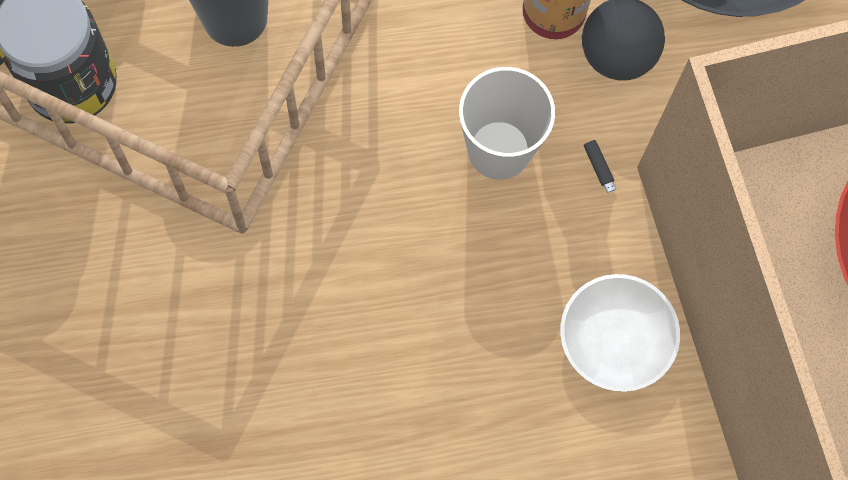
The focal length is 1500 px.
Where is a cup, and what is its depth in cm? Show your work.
Position in the image: (505, 120)
Edge pixels: (496, 68), (521, 171)
Apparent size = sqrt((521 - 496)**2 + (171 - 68)**2) = 106 px
Physical size ~ 8.4 cm
Distance from the camera = focal length * physical size / apparent size = 1500 * 8.4 / 106 = 118.9 cm
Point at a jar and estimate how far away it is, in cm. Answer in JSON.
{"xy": [57, 52], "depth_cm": 110.8}
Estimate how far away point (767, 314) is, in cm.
97.3
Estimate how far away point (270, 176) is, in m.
1.189
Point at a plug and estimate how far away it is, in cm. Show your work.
Position in the image: (600, 165)
Edge pixels: (589, 142), (611, 190)
Apparent size = sqrt((611 - 589)**2 + (190 - 142)**2) = 53 px
Physical size ~ 4.3 cm
Distance from the camera = focal length * physical size / apparent size = 1500 * 4.3 / 53 = 121.7 cm
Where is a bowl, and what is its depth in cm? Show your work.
Position in the image: (620, 332)
Edge pixels: (560, 332), (679, 332)
Apparent size = 679 - 560 = 119 px
Physical size ~ 9.2 cm
Distance from the camera = focal length * physical size / apparent size = 1500 * 9.2 / 119 = 116.0 cm
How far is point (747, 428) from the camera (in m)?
1.085
